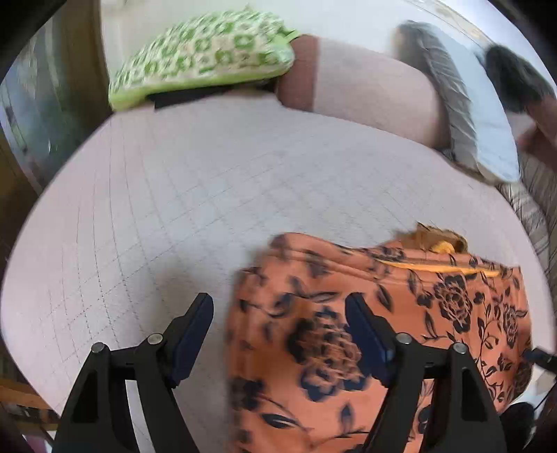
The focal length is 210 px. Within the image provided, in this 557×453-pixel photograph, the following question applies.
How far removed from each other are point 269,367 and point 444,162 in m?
0.657

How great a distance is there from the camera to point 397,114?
0.461m

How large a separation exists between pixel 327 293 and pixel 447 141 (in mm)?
656

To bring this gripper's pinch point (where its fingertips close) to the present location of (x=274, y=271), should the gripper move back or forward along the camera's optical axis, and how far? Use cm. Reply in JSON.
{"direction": "forward", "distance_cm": 5.0}

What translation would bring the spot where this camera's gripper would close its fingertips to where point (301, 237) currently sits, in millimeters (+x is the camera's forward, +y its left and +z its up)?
(57, -20, 35)

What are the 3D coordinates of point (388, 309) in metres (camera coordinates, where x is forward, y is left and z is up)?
(0.193, -0.113, -0.073)

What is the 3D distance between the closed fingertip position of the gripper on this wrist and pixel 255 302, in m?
0.050

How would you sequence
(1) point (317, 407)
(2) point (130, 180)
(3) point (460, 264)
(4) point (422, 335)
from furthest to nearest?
(2) point (130, 180) → (3) point (460, 264) → (4) point (422, 335) → (1) point (317, 407)

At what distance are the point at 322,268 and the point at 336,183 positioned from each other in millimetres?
187

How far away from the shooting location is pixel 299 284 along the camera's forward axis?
7.10 inches

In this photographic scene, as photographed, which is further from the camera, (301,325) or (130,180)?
(130,180)

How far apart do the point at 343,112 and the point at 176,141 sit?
1.404ft

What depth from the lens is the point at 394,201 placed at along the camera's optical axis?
0.321 metres

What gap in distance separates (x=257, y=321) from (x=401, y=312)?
0.151 metres

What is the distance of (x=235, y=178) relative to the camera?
309 millimetres

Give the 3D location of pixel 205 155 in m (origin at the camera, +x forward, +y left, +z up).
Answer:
(0.337, 0.126, 0.142)

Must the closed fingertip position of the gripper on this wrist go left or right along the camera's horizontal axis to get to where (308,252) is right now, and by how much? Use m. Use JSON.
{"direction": "right", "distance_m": 0.026}

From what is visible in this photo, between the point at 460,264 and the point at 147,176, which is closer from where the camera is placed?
the point at 460,264

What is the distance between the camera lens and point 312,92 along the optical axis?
0.471 metres

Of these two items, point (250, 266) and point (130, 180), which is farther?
point (130, 180)

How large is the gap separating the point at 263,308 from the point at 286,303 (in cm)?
2.0

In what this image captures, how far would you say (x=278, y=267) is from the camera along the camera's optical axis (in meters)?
0.181

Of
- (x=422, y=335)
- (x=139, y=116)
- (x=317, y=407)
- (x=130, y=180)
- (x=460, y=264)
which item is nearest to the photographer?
(x=317, y=407)

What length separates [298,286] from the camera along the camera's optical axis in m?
0.180

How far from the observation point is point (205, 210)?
272 mm

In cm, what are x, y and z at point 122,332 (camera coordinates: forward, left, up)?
(17.4, 17.3, -10.4)

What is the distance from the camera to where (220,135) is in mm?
378
